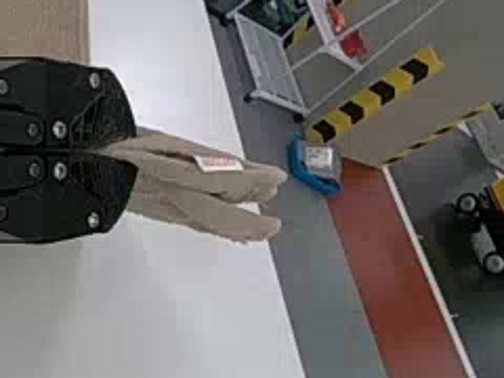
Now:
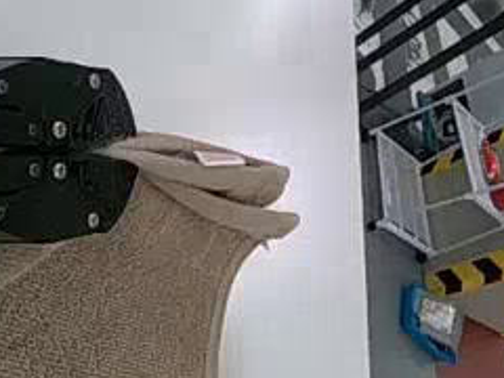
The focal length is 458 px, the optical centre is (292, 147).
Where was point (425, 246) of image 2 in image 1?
[299, 107]
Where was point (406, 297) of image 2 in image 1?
[291, 151]
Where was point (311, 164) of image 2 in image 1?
out of view
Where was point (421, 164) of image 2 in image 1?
[281, 38]
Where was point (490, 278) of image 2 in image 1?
[355, 117]
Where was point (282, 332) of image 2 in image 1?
[159, 71]
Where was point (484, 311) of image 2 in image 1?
[357, 149]
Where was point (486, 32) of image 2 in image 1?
out of view
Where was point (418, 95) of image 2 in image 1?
out of view
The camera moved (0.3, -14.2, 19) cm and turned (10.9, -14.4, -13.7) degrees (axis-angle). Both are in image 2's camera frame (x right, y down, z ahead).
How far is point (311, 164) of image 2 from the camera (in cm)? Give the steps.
In image 1: out of view, so can't triangulate
Estimated depth ≈ 46.8 cm
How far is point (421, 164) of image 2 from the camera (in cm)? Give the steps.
In image 1: (281, 38)
Lens distortion: small
Without the rotation = (281, 38) rotated by (-10.9, 14.4, 13.7) degrees = (412, 139)
Parallax in y = 139 - 164 = -25 px
Pixels from centre = 139 - 147 = -8 px
Depth = (focal length · move down - pixels from centre · move ahead) / parallax = (458 · (-14.2) - (-8) · 19) / (-25) = (-6503.6 - (-152)) / (-25) = -6351.6 / (-25) = 254.1 cm
